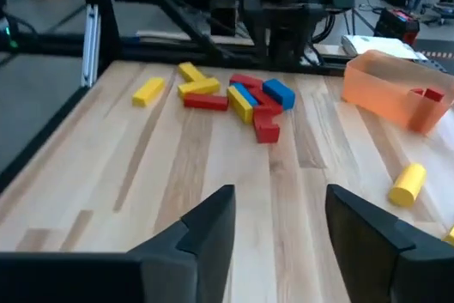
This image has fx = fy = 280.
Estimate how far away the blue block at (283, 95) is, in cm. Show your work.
Physical span ≈ 7.0 cm
Endpoints: (266, 80), (293, 105)
Apparent span = √((293 - 266)² + (105 - 80)²) = 37 px
Depth = focal length · physical span / apparent span = 280 · 7.0 / 37 = 53.0 cm
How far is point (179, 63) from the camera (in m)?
0.599
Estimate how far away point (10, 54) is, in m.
0.586
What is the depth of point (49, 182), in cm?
34.1
